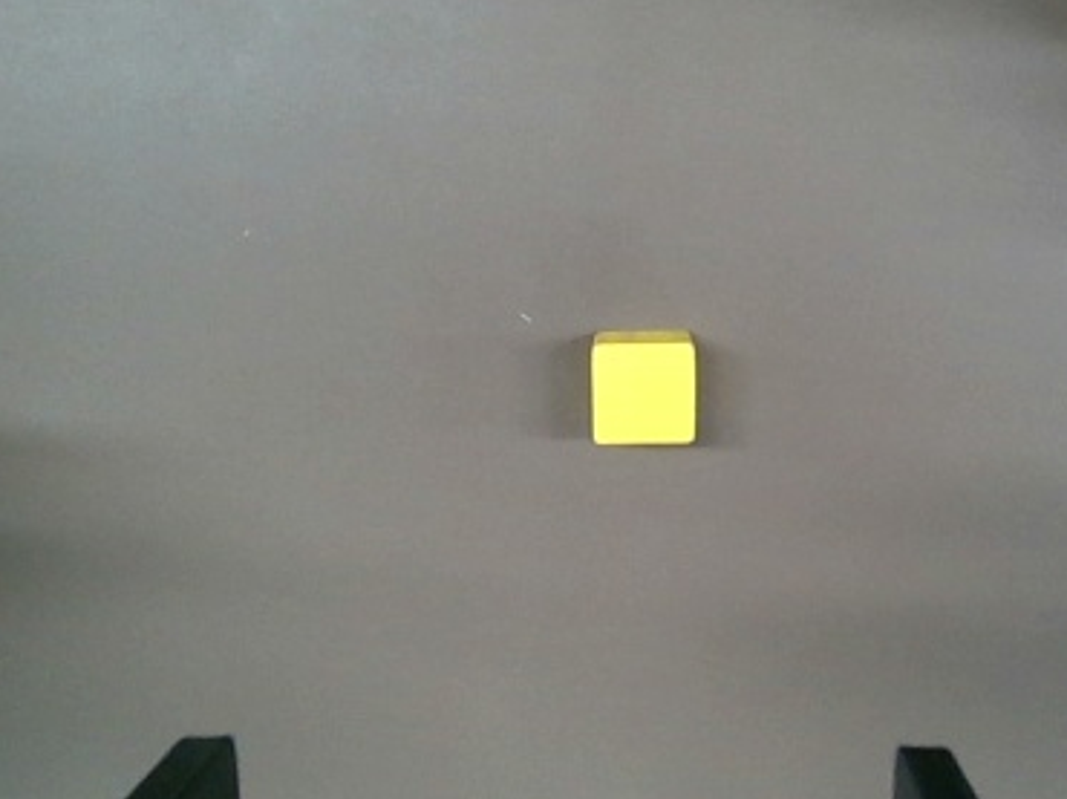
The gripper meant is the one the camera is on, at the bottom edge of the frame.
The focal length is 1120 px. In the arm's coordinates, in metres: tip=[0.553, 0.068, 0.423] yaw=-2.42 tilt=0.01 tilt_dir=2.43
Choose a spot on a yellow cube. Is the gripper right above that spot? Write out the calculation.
Yellow cube: at (638, 364)
Spot straight below the gripper: (619, 392)
Offset right in the picture ≈ 0.009 m
Offset up in the picture ≈ 0.013 m
Picture right, in the arm's axes = (cos(yaw), sin(yaw)) = (cos(-2.42), sin(-2.42)) = (-0.751, -0.661)
Picture up, in the arm's axes = (-sin(yaw), cos(yaw)) = (0.661, -0.751)
Move = offset right × picture right + offset up × picture up = 0.009 × (-0.751, -0.661) + 0.013 × (0.661, -0.751) = (0.002, -0.016) m
New position = tip + move = (0.553, 0.068) + (0.002, -0.016) = (0.555, 0.052) m
Length of the move = √(0.002² + (-0.016)²) = 0.016 m
Lined up (within 0.02 m)? 0.016 < 0.02, so yes
